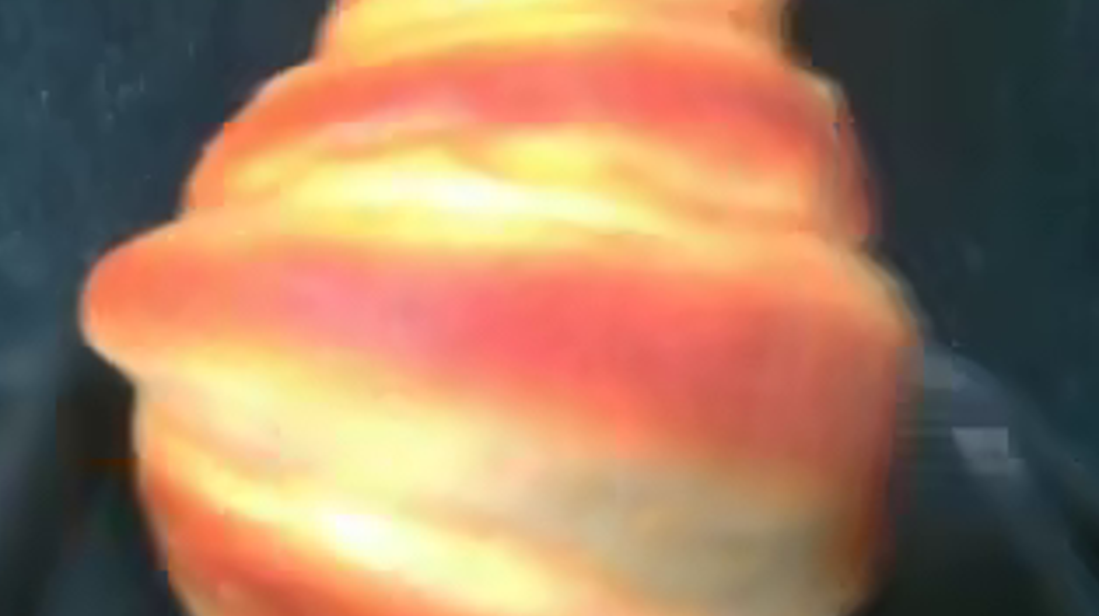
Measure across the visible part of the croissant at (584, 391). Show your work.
Real size ~ 6.8 cm
Opposite edges: (144, 498), (909, 313)
Size in the image = sqrt((909 - 144)**2 + (498 - 313)**2) = 787 px
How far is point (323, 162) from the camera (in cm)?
9.7
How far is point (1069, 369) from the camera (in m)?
0.132
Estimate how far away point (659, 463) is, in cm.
8.5
